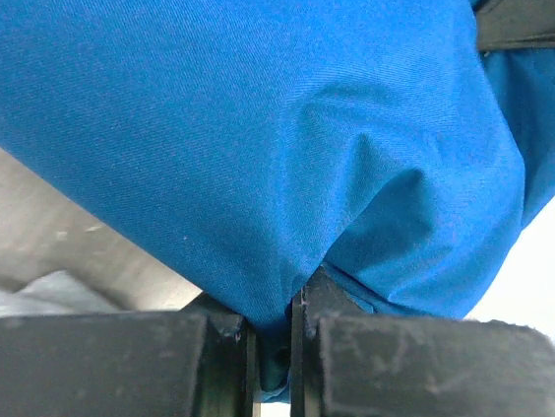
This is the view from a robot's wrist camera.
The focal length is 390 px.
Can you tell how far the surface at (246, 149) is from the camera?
The range from the camera to the surface at (246, 149) is 90 millimeters.
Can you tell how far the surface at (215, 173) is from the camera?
The range from the camera to the surface at (215, 173) is 88 millimeters.
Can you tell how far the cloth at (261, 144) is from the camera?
The range from the camera to the cloth at (261, 144) is 91 millimeters.
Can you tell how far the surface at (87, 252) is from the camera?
The range from the camera to the surface at (87, 252) is 225 millimeters.
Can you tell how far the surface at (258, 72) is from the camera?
The range from the camera to the surface at (258, 72) is 92 millimeters.
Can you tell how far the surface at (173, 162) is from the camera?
The range from the camera to the surface at (173, 162) is 87 millimeters.
